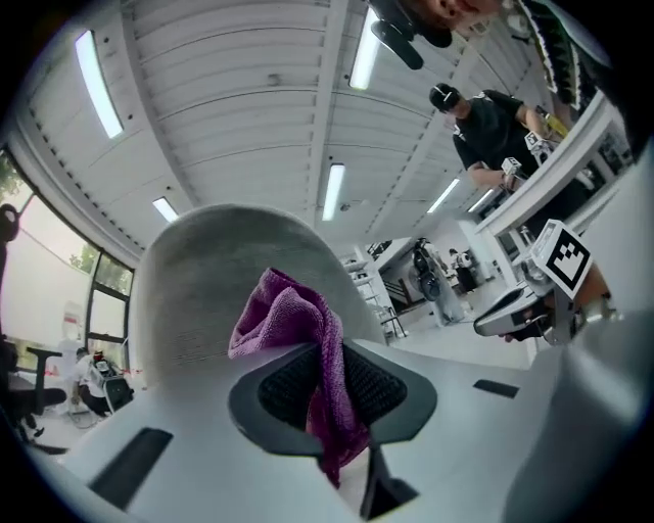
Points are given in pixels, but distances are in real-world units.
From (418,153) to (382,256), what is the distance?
14.277ft

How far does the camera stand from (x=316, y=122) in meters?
1.552

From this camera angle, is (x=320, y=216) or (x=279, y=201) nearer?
(x=279, y=201)

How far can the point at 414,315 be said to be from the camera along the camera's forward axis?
3835 millimetres

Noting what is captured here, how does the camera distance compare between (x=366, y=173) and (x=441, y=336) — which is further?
(x=366, y=173)

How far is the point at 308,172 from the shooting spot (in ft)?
7.496

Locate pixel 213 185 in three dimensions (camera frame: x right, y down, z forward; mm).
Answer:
(-1702, -1160, 1863)

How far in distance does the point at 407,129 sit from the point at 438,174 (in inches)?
70.51

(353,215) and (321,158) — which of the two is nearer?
(321,158)

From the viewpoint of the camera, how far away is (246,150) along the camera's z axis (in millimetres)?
1643

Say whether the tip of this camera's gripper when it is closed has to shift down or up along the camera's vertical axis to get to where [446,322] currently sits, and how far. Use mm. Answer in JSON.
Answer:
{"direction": "down", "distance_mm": 942}

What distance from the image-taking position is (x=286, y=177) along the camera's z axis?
2.245 m

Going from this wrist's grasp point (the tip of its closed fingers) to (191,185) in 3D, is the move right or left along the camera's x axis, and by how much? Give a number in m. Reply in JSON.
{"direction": "left", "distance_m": 1.990}

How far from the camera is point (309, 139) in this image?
1.794 metres

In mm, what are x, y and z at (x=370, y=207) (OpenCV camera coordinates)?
(1065, -1347, 3595)

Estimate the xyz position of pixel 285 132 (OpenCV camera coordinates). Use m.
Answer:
(-0.532, -1.686, 1.609)

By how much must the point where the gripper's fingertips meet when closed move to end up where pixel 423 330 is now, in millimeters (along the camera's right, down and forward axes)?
(1785, 1209, 2356)

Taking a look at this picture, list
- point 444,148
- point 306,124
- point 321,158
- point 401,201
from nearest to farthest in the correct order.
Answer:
point 306,124 < point 321,158 < point 444,148 < point 401,201

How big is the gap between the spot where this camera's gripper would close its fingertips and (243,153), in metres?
2.442

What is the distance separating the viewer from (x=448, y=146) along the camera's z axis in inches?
89.30

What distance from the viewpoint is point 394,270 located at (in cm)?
651.1

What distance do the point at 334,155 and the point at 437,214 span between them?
4.669m

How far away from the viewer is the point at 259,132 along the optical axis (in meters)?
1.493

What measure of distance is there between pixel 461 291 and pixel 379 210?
13.091ft

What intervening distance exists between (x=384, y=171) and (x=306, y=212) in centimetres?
179.8

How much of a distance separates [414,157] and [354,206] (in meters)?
1.634

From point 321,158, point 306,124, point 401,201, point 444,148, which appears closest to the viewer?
point 306,124
